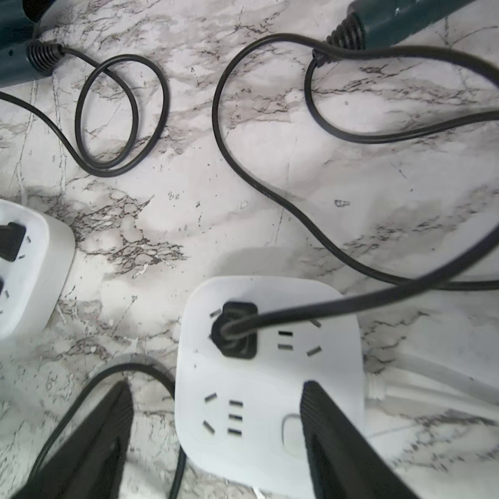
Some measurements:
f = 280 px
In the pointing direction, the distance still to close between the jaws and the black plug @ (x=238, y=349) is 5 cm.
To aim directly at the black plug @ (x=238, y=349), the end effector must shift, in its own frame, down.
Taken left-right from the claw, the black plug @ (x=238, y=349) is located 1 cm to the right.
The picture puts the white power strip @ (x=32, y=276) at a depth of 21 cm.
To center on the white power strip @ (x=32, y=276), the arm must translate left.
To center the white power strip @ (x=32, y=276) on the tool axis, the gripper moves 14 cm to the left and 3 cm down.
